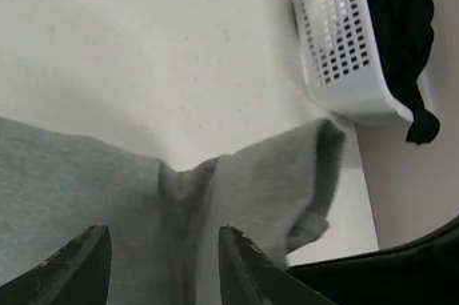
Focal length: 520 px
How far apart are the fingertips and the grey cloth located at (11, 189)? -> The gap between the jaw tips and the grey cloth located at (11, 189) is about 18.1 cm.
